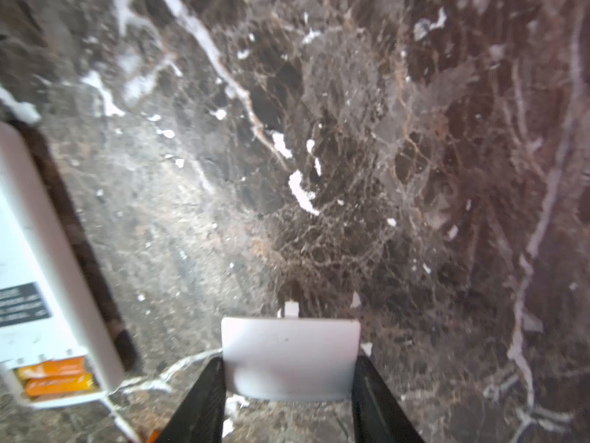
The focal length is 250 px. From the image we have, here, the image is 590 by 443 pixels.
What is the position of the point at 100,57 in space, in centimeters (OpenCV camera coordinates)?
(-8.0, -6.3, 10.1)

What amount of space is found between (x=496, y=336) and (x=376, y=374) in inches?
3.83

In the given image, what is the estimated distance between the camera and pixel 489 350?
0.438 ft

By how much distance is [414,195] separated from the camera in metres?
0.114

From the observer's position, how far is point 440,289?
0.125m

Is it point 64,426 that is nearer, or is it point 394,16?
point 394,16

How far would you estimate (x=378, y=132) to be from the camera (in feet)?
0.355

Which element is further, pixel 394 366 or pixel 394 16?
pixel 394 366

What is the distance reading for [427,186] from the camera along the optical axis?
0.372ft

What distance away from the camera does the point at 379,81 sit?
0.104 metres

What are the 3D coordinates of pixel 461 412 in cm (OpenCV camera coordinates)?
(9.6, 10.4, 14.3)

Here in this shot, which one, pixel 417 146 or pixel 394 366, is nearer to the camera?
pixel 417 146

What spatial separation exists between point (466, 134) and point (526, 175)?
0.107 ft

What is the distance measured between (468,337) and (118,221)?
0.186m

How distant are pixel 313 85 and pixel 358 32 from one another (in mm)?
24

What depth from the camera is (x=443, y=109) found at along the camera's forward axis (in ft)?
0.349

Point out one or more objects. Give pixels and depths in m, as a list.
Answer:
- small white battery cover (291, 342): 0.084 m

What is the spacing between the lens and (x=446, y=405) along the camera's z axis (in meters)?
0.142
